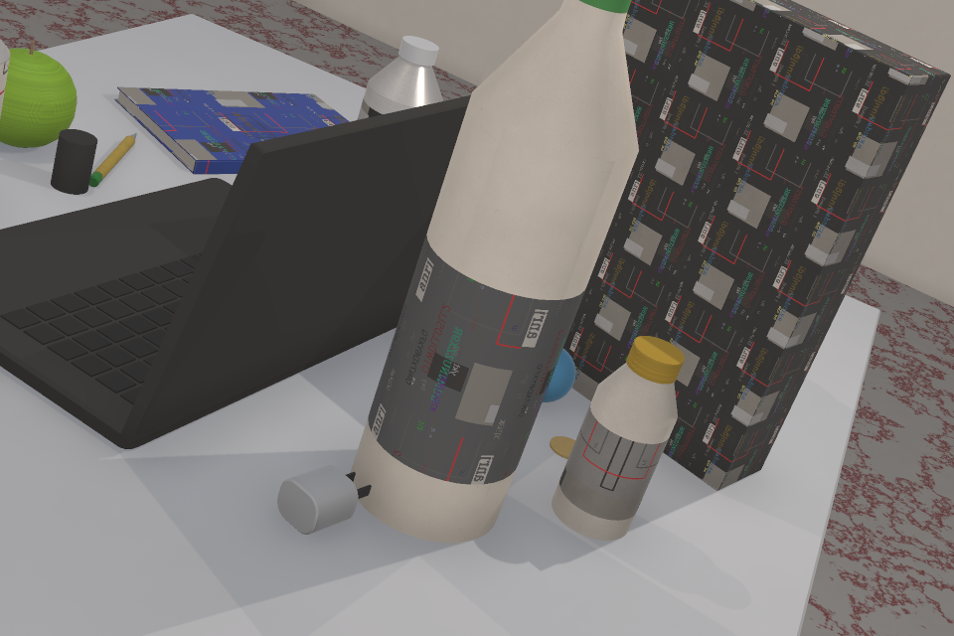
Q1. At what distance from the camera does the laptop at 253,285 appear? Answer in cm.
A1. 70.9

Q2. Say the depth of the cylinder at 74,161. Answer in cm.
A2. 95.6

Q3. Looking at this photo, is the point at 166,301 or the charger at 319,499 farther from where the picture was taken?
A3. point at 166,301

